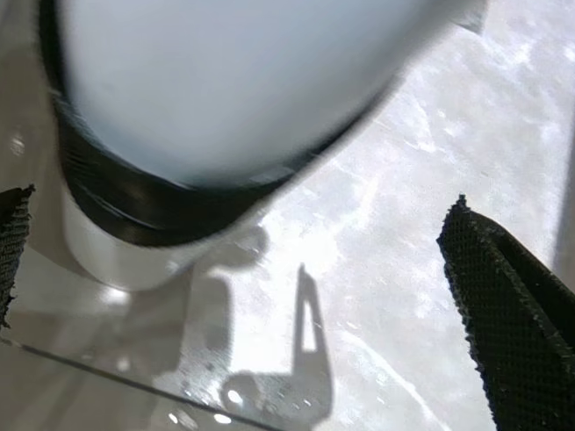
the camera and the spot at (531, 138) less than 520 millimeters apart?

Yes.

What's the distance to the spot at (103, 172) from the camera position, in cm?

About 10.1 centimeters.

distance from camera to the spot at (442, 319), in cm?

About 30.1 centimeters.

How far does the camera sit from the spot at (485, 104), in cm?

About 34.3 centimeters.

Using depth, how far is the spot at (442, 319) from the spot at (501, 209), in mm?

About 72 millimeters.

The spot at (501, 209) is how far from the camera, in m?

About 0.328 meters.

